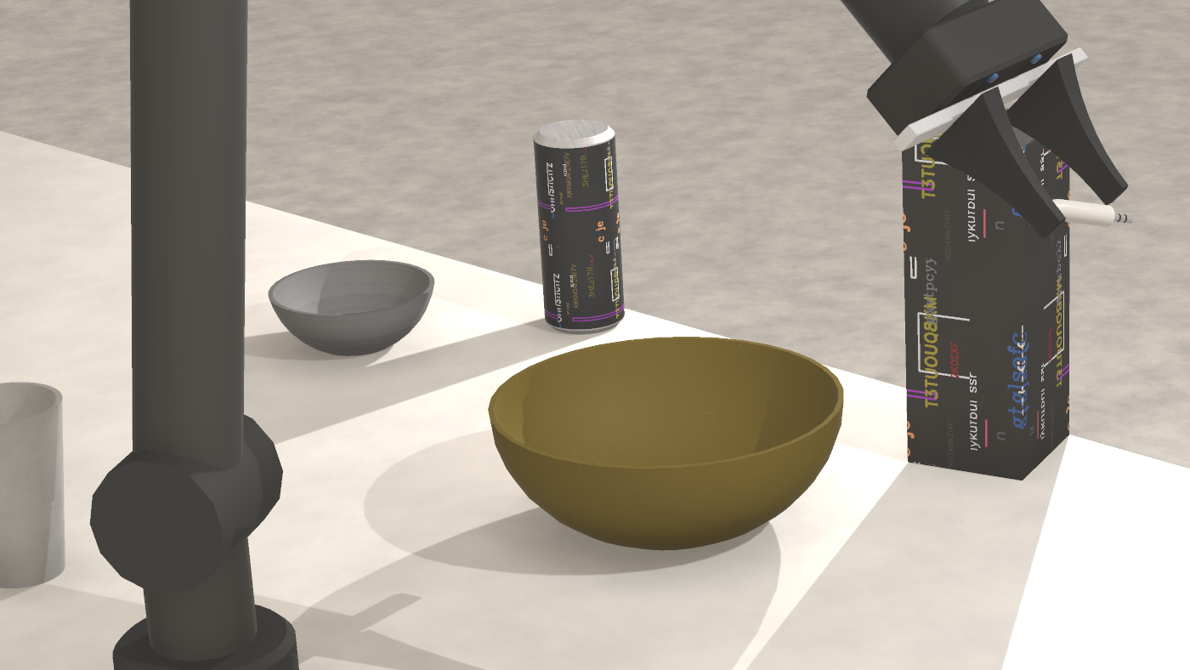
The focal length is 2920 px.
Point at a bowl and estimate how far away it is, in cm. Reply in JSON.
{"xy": [353, 292], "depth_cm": 196.6}
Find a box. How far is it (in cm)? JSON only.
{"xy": [983, 319], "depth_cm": 163.7}
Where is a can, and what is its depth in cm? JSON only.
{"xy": [579, 226], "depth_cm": 189.3}
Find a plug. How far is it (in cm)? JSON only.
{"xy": [1090, 213], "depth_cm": 123.5}
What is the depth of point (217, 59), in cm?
131.5
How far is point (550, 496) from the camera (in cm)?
156.0
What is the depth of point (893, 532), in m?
1.602
